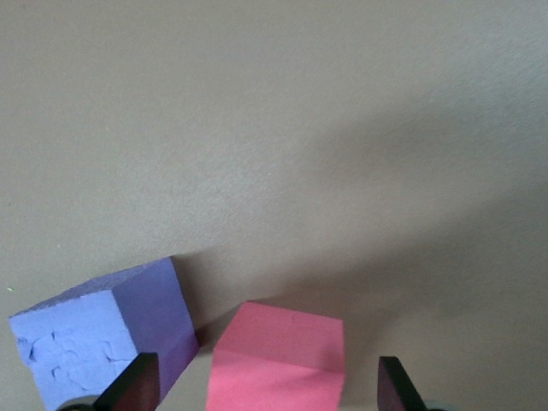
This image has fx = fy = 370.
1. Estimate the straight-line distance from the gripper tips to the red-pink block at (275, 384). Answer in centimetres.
0.6 cm
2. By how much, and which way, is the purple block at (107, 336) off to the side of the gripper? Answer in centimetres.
7.6 cm left
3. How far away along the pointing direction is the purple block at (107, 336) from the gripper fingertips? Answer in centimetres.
0.8 cm
